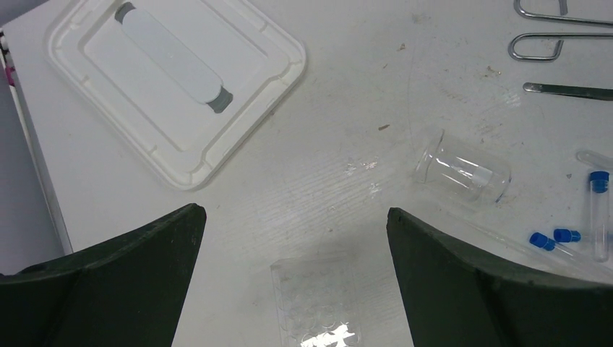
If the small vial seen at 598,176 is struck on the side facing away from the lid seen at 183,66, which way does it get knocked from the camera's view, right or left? left
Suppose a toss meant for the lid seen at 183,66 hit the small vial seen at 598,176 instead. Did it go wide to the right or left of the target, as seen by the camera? right
